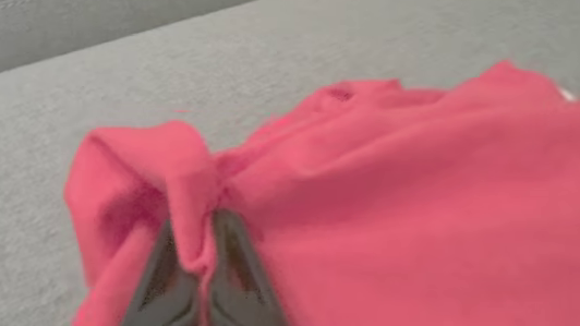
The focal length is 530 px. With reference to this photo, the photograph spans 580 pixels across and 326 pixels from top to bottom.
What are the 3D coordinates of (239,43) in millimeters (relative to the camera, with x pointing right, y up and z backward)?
(-26, 60, -267)

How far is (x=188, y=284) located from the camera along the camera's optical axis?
8.4 cm

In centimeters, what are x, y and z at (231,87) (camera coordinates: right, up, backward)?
(-2.6, 3.3, -23.3)

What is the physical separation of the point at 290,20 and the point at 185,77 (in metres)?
0.080

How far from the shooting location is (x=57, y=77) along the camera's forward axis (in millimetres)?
233

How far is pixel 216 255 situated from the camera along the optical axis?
8.9 cm

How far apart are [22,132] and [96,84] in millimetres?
44

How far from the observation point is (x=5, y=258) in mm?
153

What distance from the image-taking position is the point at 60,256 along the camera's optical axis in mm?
156

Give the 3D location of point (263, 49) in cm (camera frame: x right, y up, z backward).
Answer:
(-1.3, 5.5, -26.2)

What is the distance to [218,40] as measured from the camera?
26.8 centimetres

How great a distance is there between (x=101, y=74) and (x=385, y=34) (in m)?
0.142

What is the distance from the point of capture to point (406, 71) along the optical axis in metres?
0.252

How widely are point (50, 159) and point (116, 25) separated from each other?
0.249 meters

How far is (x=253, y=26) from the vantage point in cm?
28.2

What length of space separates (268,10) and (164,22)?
0.550ft

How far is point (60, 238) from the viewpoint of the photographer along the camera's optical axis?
0.161m
